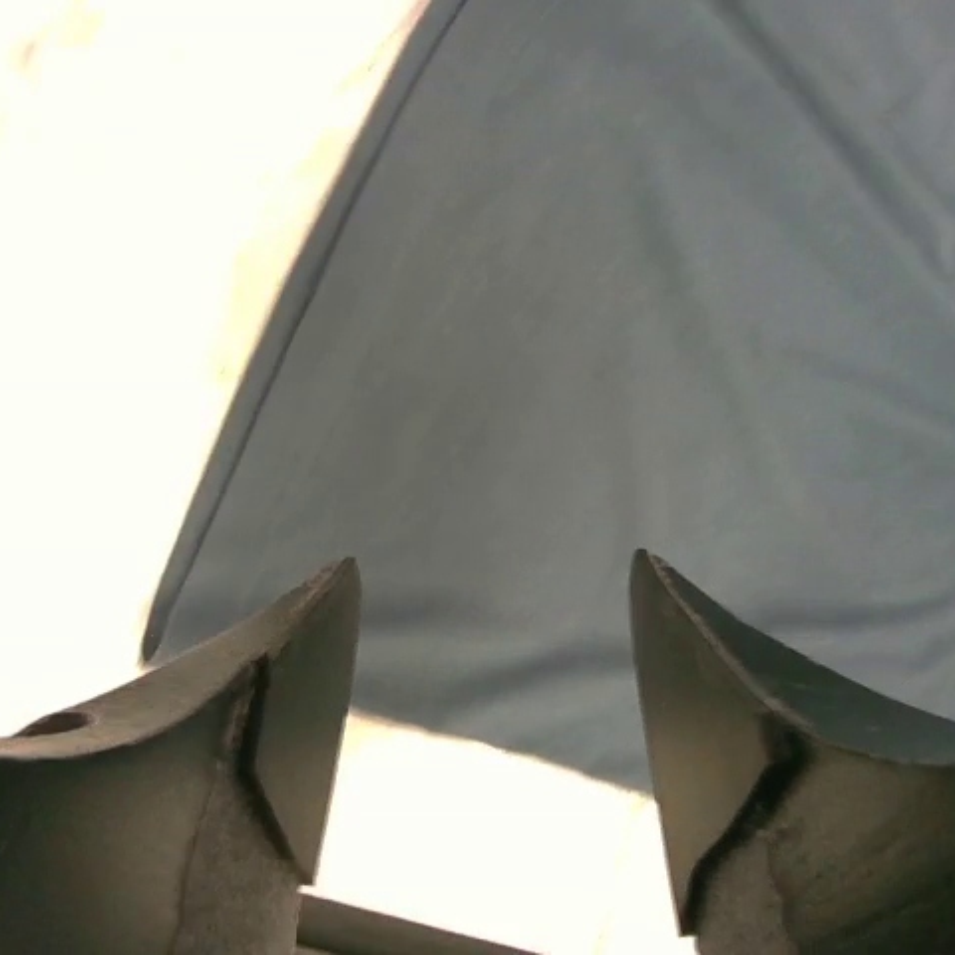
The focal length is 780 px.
(1) Along the tool's pointing axis, how far past the tip is the fabric at column 741, row 289?
[1] 158.0 cm
[2] 75.6 cm
[3] 36.1 cm
[4] 17.3 cm
Solution: 4
(2) Lateral offset, tool tip to the fabric at column 741, row 289?
[1] left: 9.8 cm
[2] right: 9.8 cm
Solution: 2
